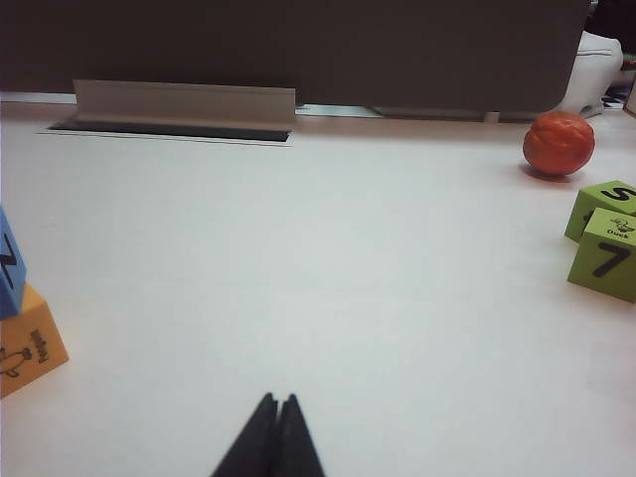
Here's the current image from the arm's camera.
Input: Range to the spot at pixel x=563, y=57, in cm?
Output: 68.5 cm
Input: Tell me how far into the scene the spot at pixel x=577, y=79 sits, measured from the camera. I need it in cm.
Output: 74.2 cm
Input: Depth estimate for the spot at pixel x=146, y=202, please. I need it in cm.
Output: 49.6 cm
Input: Can you tell how far the spot at pixel x=593, y=439 is from the camera, in cm?
Output: 25.4 cm
Input: depth of the spot at pixel x=579, y=207
I need it in cm.
Output: 43.0 cm
Input: What's the camera depth reading for the spot at pixel x=47, y=281, in cm?
Output: 37.1 cm
